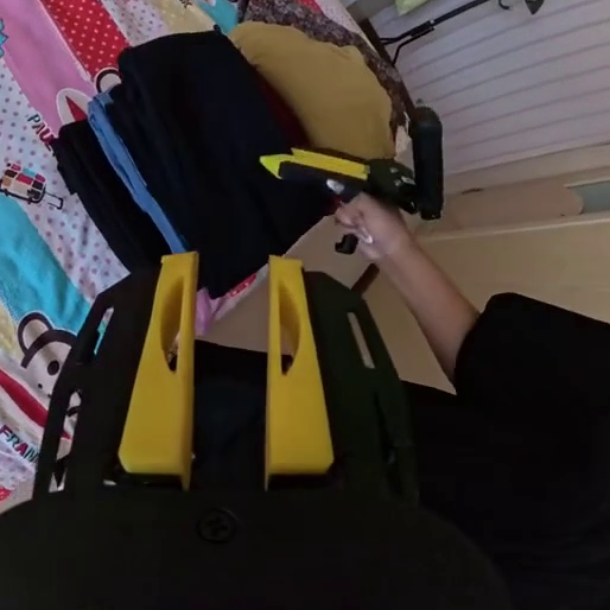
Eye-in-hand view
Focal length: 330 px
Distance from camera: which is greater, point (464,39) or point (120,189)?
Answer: point (464,39)
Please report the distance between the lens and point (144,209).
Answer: 399 millimeters
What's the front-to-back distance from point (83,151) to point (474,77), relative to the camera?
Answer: 1341 millimeters
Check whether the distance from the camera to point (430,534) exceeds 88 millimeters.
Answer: no
